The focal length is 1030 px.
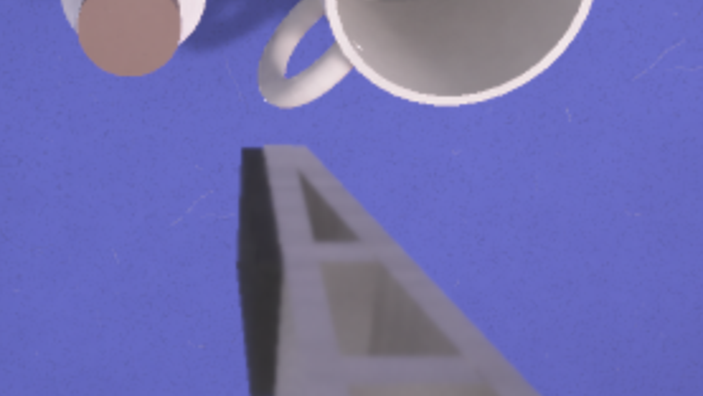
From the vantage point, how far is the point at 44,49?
40.0 centimetres

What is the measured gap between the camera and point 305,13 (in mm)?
382

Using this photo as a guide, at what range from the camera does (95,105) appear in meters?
0.42

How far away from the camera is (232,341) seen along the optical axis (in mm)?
485

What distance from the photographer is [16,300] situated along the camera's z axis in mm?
457

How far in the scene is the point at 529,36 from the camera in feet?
1.13

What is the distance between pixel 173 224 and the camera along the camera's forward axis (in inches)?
17.71

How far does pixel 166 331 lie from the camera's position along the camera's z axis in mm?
477
